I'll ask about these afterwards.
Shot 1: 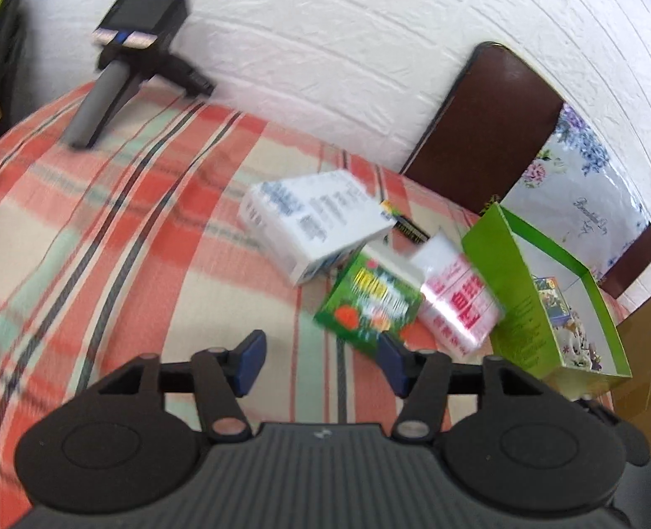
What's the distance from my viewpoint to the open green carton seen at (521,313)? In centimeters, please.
~24.2 centimetres
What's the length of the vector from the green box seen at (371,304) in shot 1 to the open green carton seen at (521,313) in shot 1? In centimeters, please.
~15.5 centimetres
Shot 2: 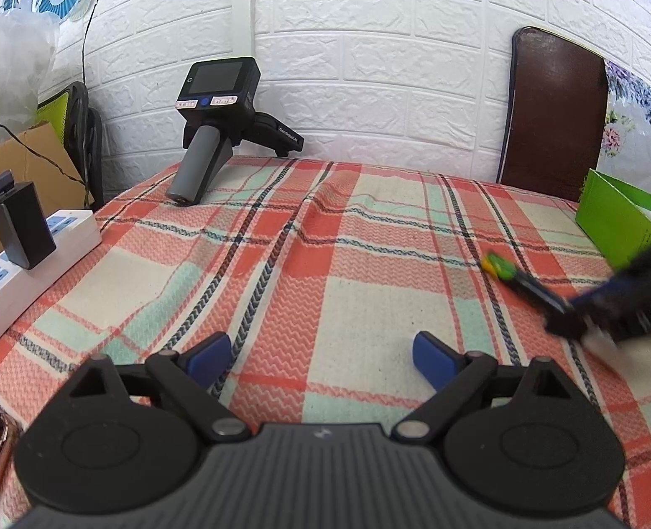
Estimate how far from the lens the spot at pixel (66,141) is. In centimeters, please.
~36.4 centimetres
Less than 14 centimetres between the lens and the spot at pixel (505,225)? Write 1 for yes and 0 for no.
0
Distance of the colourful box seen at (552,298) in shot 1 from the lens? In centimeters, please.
~28.1 centimetres
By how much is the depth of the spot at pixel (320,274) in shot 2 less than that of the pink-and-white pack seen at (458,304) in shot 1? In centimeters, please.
3.8 centimetres
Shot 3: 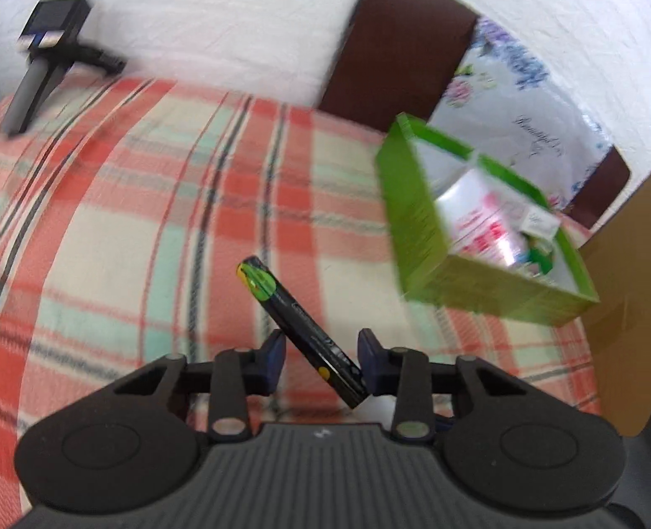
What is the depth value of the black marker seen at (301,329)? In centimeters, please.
~13.3 centimetres
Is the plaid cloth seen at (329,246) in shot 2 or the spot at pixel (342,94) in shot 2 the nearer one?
The plaid cloth seen at (329,246) in shot 2
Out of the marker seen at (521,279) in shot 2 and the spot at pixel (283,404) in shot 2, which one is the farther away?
The marker seen at (521,279) in shot 2
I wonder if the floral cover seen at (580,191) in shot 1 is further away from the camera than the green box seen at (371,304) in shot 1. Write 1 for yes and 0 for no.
1
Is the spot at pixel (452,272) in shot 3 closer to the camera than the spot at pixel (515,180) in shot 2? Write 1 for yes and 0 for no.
1
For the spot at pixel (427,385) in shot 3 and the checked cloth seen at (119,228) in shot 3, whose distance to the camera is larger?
The checked cloth seen at (119,228) in shot 3
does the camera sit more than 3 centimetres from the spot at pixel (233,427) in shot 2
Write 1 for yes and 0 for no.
1
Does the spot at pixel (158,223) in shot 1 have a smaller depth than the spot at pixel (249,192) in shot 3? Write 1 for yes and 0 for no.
1
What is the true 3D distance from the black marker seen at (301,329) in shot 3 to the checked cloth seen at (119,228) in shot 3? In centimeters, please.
~16.0 centimetres
